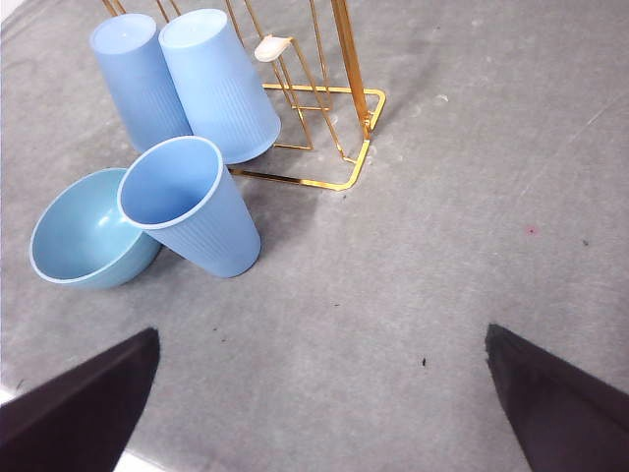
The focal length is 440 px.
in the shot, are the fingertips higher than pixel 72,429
Yes.
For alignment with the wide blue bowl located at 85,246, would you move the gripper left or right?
Left.
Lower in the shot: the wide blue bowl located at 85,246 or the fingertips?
The fingertips.
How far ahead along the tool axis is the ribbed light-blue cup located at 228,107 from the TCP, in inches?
Around 10.9 in.
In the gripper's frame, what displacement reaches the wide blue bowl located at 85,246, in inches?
9.0 in to the left, 3.7 in down and 11.6 in forward.
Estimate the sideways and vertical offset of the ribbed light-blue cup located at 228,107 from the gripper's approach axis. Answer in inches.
3.1 in to the left and 1.5 in up.
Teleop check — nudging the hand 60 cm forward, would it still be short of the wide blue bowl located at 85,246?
No.
